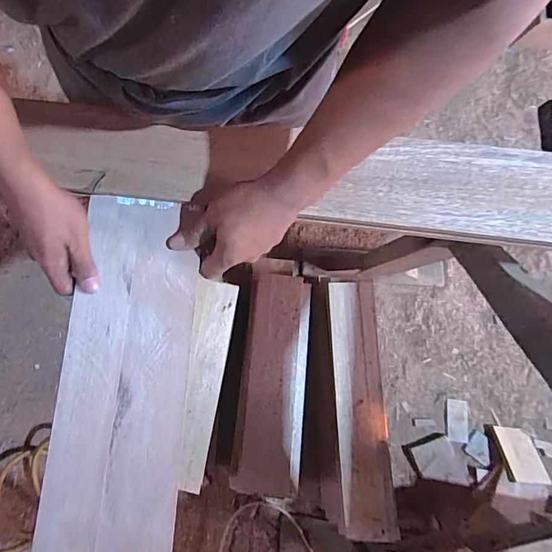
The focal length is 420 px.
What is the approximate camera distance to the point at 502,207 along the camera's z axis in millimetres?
534

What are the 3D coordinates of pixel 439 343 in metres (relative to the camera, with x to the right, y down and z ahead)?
(0.427, 0.172, 1.314)

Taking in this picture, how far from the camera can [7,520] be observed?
101.7cm

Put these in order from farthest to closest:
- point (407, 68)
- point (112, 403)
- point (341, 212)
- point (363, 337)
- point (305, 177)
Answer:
point (363, 337)
point (341, 212)
point (112, 403)
point (305, 177)
point (407, 68)

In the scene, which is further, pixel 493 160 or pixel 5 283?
pixel 5 283

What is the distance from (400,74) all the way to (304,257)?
38.09 inches

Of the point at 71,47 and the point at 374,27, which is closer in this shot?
the point at 71,47

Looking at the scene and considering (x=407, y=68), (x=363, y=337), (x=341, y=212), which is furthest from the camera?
(x=363, y=337)

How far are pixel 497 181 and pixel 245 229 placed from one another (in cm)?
30.9

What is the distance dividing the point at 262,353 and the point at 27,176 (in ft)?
2.577

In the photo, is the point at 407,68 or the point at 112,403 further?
the point at 112,403

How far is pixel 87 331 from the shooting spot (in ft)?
1.446

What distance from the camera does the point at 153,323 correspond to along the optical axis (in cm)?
45.4

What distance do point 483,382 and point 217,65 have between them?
1.243m

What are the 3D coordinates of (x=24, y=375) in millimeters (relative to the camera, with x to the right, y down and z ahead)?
(-718, 280, 1113)

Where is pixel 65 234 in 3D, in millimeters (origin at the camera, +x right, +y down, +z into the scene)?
(-219, -44, 401)

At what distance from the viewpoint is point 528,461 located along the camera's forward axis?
1229mm

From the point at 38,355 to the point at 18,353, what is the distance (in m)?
0.058

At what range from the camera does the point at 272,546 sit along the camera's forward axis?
114.1 cm

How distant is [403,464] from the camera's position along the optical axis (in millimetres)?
1226

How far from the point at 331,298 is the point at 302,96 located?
72.8 centimetres

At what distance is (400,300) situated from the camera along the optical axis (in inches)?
53.00

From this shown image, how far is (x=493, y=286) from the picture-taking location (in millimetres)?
750
